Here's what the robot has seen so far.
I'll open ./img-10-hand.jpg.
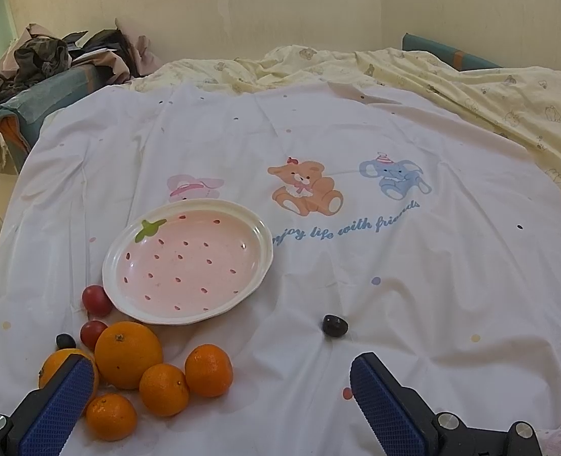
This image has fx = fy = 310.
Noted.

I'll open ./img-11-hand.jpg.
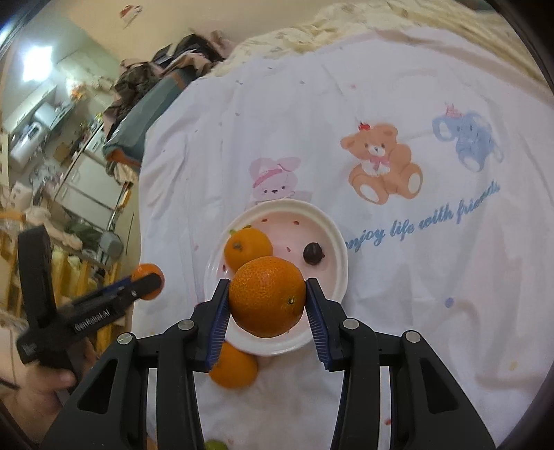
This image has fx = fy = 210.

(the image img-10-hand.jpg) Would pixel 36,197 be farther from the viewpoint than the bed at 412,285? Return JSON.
{"value": true}

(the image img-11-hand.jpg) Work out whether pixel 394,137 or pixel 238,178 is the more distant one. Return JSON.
{"value": "pixel 238,178"}

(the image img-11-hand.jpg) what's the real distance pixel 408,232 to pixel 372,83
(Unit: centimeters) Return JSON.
{"value_cm": 31.0}

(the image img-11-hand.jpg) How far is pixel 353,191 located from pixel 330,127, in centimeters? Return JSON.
{"value_cm": 13.3}

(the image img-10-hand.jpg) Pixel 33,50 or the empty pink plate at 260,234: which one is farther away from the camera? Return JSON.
{"value": "pixel 33,50"}

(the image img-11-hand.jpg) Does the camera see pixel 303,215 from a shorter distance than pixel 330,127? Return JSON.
{"value": true}

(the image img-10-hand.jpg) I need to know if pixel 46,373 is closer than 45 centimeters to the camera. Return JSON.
{"value": true}

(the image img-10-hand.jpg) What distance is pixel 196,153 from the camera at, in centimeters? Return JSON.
{"value_cm": 56.1}

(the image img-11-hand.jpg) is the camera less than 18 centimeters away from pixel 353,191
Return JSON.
{"value": false}

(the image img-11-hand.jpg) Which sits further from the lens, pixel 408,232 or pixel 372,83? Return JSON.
{"value": "pixel 372,83"}

